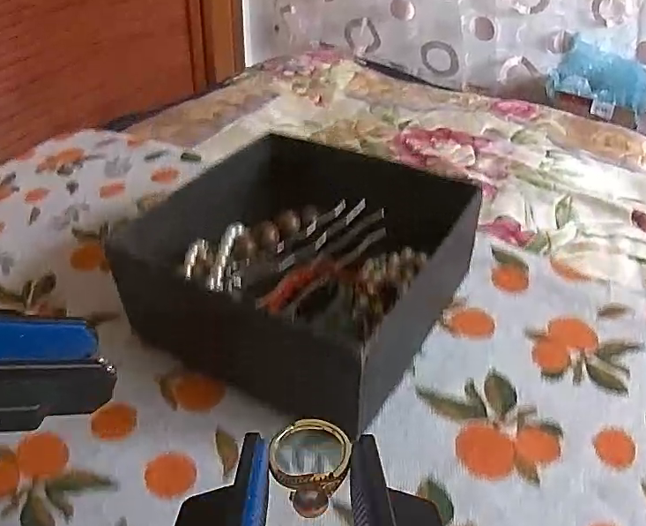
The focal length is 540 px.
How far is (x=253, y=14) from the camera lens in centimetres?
226.0

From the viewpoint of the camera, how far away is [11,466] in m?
0.192

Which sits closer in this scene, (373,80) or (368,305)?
(368,305)

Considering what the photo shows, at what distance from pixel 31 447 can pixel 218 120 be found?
0.983 metres

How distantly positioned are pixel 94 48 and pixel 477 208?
1.078m

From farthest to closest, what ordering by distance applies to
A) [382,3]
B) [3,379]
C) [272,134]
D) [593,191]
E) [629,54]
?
[382,3]
[629,54]
[593,191]
[272,134]
[3,379]

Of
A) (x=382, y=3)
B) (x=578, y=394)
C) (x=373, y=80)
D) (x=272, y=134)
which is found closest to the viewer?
(x=578, y=394)

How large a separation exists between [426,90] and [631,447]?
1.308 metres

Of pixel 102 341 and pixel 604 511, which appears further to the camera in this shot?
pixel 102 341

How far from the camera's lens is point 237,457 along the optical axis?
201 millimetres

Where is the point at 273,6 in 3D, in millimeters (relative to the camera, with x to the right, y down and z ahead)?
(-208, -1130, 2194)

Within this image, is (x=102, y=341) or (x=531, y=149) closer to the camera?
(x=102, y=341)

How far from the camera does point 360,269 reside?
10.44 inches

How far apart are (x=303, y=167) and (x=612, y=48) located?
189.6cm

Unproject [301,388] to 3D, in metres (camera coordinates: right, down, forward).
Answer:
(-0.008, 0.047, 0.199)

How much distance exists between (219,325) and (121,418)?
64 millimetres

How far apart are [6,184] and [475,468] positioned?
41.2 centimetres

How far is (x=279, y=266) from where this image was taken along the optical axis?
0.866 ft

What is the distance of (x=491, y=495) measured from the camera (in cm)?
18.5

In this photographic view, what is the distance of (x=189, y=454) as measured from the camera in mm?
202

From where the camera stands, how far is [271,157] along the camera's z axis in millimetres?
305

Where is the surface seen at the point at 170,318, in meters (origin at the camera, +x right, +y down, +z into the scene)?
(-0.065, 0.023, 0.224)

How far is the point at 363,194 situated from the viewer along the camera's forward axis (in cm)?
28.5
